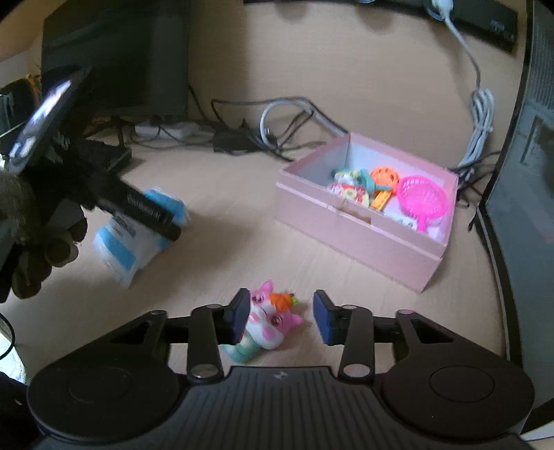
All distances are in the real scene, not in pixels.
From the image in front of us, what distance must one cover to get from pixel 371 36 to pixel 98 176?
41.9 centimetres

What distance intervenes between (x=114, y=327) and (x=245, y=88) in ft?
1.518

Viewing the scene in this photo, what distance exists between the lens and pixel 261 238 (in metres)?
0.297

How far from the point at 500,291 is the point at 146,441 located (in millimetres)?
333

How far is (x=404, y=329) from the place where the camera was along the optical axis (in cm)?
7.6

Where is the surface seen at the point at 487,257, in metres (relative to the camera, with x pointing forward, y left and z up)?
(0.283, -0.291, -0.024)

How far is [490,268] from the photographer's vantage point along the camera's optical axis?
0.268m

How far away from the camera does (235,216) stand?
322 millimetres

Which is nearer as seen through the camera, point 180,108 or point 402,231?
point 402,231

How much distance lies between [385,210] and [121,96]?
1.736ft

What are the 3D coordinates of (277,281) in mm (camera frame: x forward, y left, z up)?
(254, 4, -40)

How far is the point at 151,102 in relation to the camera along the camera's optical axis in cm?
38.3

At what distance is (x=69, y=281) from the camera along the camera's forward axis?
23.2 centimetres

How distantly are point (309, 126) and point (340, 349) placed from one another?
395 millimetres

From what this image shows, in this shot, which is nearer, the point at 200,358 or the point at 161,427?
the point at 161,427

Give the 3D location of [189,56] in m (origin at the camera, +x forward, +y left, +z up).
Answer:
(0.432, 0.196, 0.396)

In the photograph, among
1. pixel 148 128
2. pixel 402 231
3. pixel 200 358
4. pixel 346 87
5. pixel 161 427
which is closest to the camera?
pixel 161 427

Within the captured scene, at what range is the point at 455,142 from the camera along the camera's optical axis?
1.140ft

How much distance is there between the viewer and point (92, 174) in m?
0.147

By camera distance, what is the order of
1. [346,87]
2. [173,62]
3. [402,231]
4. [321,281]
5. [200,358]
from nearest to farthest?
[200,358], [402,231], [321,281], [173,62], [346,87]

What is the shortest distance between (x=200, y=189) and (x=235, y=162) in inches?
3.72

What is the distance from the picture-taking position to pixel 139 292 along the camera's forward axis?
9.22 inches

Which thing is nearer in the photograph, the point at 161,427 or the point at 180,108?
the point at 161,427
